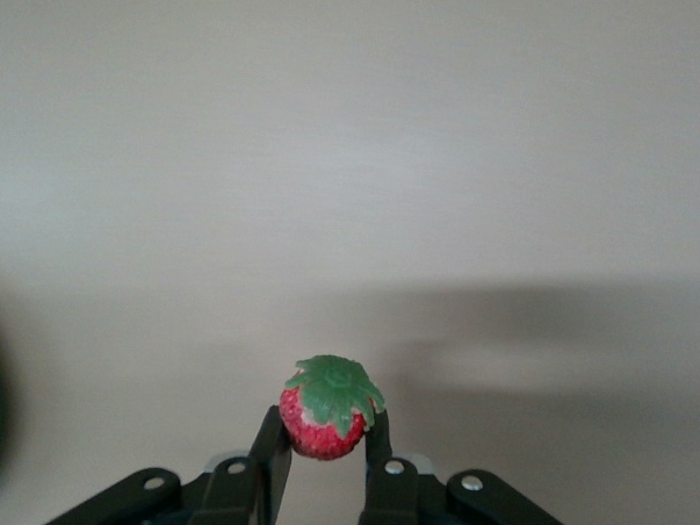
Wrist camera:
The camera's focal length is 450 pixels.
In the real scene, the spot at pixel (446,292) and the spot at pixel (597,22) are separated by 14.5 centimetres, point to point.
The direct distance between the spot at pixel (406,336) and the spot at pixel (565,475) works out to 10.5 centimetres.
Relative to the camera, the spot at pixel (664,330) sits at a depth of 20.9 centimetres.
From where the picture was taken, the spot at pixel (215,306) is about 25.4 centimetres away.
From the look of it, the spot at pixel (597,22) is 20.7 centimetres from the camera.
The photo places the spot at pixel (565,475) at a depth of 22.2 centimetres.
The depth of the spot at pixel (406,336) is 23.4 centimetres.
